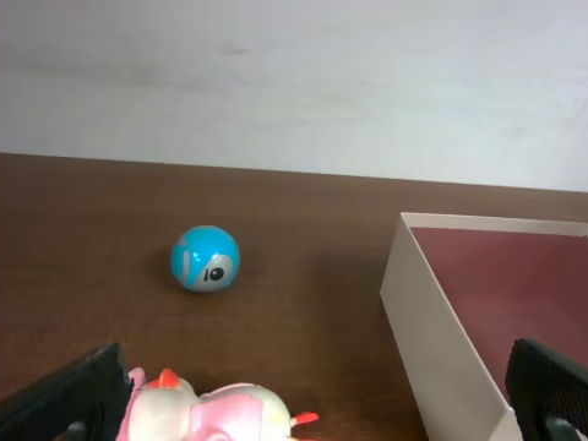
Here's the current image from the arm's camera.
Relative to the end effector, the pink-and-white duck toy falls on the left.
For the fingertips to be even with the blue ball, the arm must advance 8.5 in.
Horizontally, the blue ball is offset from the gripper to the left.
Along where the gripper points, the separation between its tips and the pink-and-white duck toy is 2.9 in.
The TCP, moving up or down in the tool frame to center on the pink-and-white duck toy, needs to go 4.4 in down.
